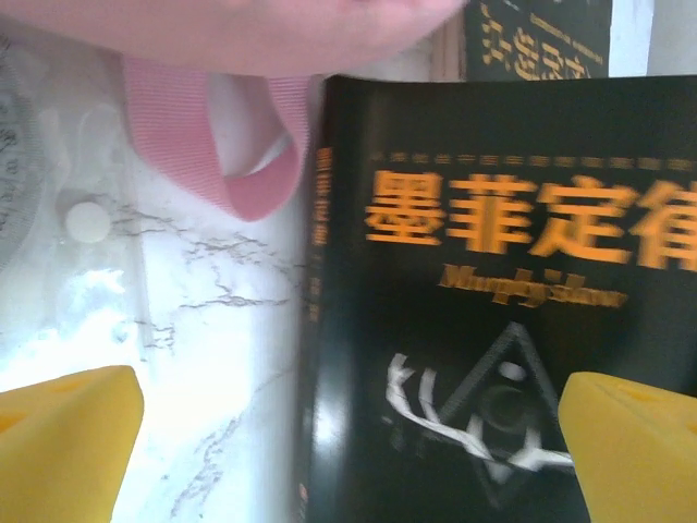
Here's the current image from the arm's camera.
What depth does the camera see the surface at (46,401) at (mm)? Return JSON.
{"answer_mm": 74}
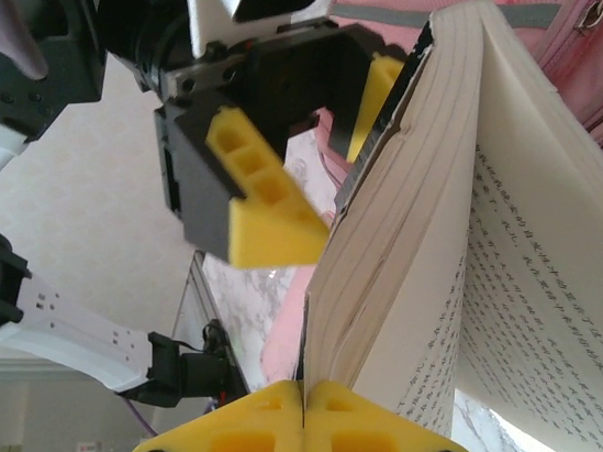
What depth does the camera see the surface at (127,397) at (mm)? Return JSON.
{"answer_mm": 538}
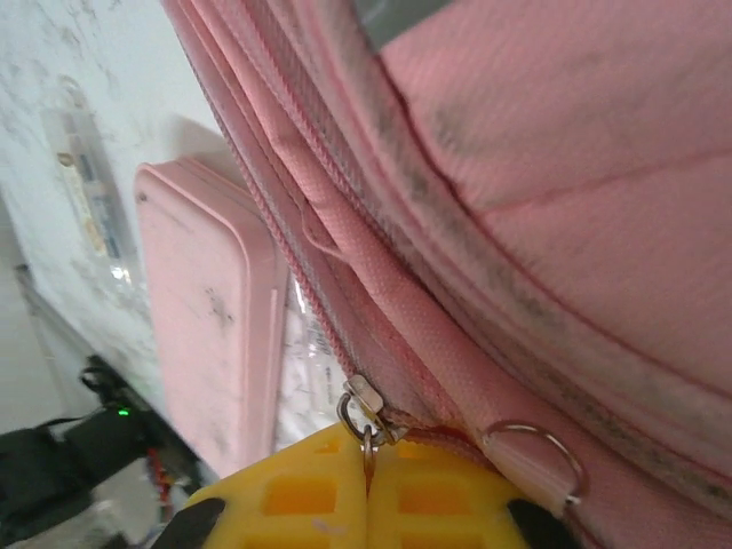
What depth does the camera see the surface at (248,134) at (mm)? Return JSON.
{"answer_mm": 123}
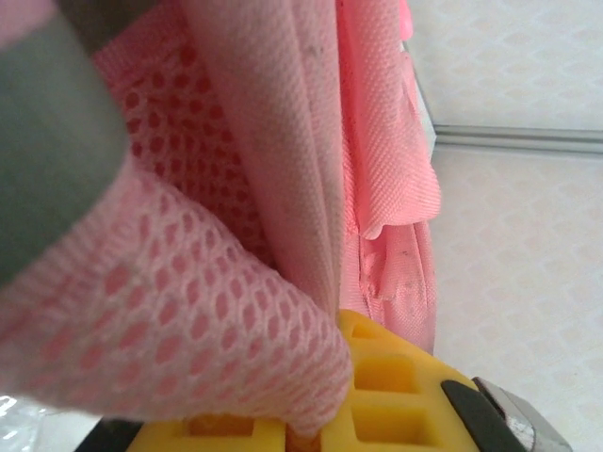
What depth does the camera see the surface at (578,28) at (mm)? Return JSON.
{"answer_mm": 398}
